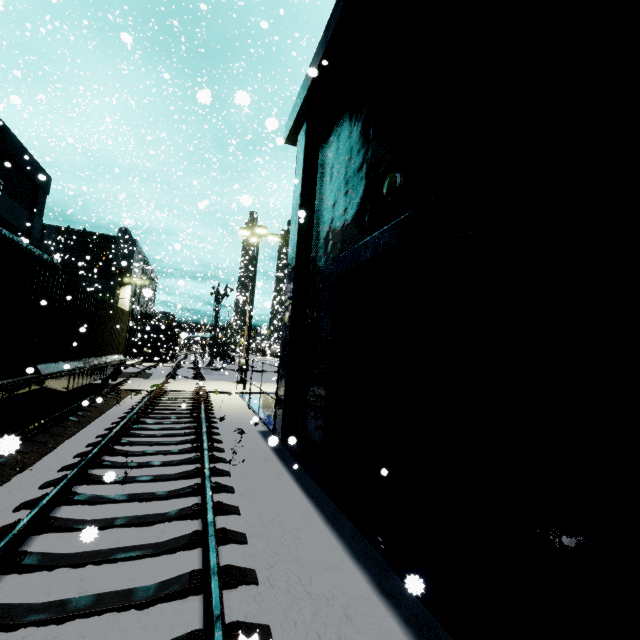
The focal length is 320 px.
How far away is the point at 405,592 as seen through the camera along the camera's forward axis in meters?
3.61

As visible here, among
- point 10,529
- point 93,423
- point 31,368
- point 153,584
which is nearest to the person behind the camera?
point 153,584

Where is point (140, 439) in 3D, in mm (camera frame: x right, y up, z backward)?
(-4650, -3095, -8289)

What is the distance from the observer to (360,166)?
286 inches

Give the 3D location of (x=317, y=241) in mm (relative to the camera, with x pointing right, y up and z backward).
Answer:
(-75, 2340, -9539)

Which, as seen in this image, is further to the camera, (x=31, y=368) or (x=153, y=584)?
(x=31, y=368)

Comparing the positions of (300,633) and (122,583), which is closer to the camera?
(300,633)

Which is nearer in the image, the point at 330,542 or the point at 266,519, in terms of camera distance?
the point at 330,542

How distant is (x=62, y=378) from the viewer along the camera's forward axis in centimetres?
958

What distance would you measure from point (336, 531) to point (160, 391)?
46.2 ft

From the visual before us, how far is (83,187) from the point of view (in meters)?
12.6

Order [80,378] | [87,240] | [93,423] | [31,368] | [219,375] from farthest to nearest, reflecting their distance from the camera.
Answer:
[219,375], [87,240], [80,378], [93,423], [31,368]

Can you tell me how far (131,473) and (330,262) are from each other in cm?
630

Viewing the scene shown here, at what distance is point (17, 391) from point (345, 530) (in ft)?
25.2

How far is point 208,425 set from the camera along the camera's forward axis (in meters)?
9.70

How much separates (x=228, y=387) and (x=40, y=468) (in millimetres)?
13953

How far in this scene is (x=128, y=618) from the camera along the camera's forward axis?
2883 mm

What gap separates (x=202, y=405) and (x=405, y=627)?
10328 mm

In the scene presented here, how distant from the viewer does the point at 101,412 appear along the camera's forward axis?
1137cm

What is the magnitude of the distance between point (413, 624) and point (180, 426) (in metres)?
8.49

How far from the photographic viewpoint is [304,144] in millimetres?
10195

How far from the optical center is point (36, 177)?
15.9 meters

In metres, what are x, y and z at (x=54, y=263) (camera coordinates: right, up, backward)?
(-13.05, 2.78, -15.73)
